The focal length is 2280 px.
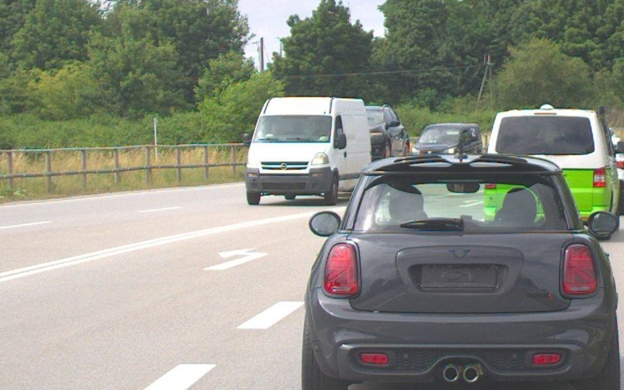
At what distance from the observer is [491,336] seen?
37.9ft

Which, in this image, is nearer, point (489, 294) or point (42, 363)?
point (489, 294)

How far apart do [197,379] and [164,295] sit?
7501 millimetres

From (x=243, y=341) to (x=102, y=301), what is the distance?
13.5ft

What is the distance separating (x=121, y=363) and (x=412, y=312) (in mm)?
4253

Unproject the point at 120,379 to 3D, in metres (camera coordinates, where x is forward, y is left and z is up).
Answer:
(14.49, 1.21, -1.16)

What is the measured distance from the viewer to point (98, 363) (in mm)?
15495

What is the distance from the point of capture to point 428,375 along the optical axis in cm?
1162

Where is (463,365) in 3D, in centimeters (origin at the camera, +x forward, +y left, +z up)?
(1158, -77, -86)

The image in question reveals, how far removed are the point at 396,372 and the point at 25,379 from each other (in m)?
3.52

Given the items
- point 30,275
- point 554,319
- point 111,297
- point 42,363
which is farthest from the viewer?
point 30,275

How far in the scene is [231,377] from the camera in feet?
47.7

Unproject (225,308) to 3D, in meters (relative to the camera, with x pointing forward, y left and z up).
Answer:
(20.25, 0.76, -1.00)

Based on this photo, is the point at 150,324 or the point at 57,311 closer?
the point at 150,324

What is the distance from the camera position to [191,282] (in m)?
24.0

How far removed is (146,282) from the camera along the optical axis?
23910mm

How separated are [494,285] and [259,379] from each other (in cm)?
302

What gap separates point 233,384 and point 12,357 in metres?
2.40

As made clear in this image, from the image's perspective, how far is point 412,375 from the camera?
1159 centimetres

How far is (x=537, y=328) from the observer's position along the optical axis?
1161cm

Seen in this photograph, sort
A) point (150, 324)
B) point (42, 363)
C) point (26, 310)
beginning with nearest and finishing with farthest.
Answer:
point (42, 363) < point (150, 324) < point (26, 310)

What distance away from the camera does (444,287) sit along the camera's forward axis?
11.7 metres

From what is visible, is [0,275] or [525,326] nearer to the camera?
[525,326]
